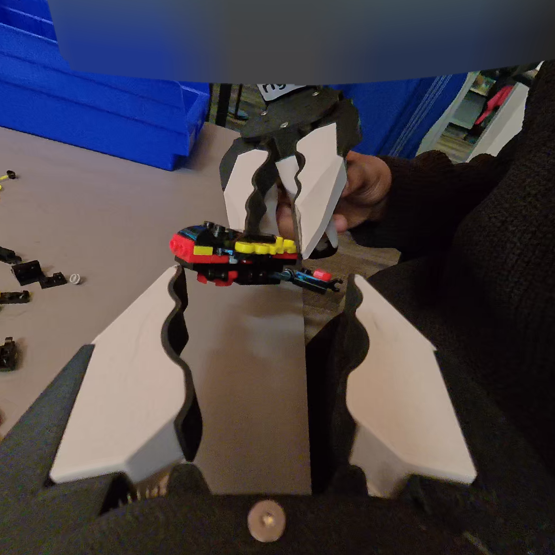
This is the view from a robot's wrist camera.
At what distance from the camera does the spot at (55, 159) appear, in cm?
~35.7 centimetres.
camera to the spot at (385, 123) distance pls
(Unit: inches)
~56.9 inches.
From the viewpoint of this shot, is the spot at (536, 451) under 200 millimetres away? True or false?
True.
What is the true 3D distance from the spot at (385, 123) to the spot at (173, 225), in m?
~1.393 metres.
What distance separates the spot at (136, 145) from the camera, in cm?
~39.0 centimetres.
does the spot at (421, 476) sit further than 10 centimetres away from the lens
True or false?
False.
